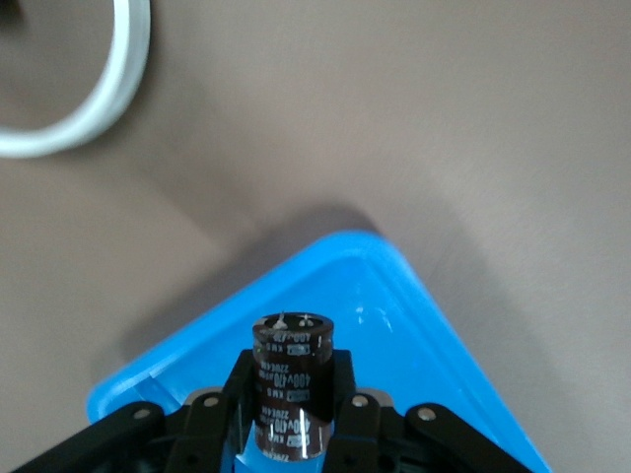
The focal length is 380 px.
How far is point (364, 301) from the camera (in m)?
0.266
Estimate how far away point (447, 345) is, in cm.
24.3
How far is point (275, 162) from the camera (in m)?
0.235
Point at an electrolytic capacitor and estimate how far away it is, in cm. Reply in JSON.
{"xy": [293, 385], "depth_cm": 12.9}
